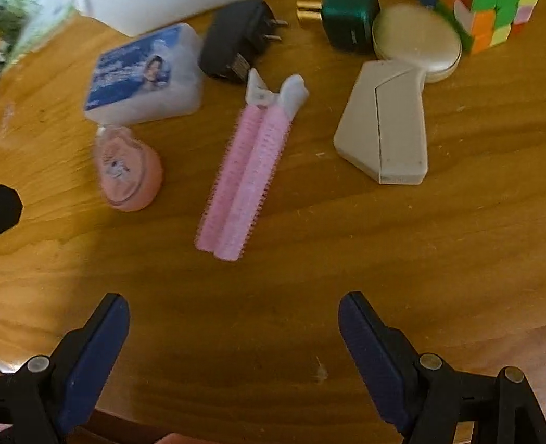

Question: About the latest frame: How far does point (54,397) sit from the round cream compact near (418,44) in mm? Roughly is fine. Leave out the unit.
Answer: 209

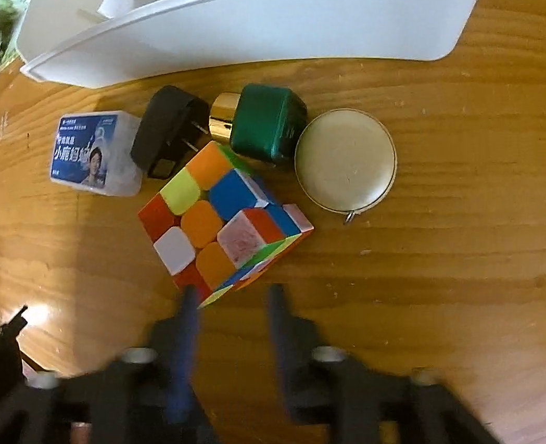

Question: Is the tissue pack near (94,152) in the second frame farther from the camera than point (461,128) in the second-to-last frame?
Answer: Yes.

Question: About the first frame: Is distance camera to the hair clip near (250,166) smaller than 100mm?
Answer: No.

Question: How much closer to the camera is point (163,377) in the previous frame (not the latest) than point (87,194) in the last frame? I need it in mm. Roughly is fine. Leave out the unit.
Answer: 66

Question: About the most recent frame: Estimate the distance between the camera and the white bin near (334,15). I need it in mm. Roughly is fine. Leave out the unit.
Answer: 117

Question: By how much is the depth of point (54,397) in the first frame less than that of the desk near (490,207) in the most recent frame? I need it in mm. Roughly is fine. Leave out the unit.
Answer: 87

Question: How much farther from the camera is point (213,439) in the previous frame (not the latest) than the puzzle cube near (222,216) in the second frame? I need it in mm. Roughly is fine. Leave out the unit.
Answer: 30

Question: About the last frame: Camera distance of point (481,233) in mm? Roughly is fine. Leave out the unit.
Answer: 146

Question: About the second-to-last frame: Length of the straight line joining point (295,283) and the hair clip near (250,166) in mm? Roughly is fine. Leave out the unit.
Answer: 64

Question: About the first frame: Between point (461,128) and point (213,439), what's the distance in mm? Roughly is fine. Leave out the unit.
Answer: 231

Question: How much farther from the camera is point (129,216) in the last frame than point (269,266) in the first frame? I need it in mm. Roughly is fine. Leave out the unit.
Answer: 56

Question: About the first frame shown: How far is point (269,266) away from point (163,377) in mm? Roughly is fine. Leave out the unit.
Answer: 103

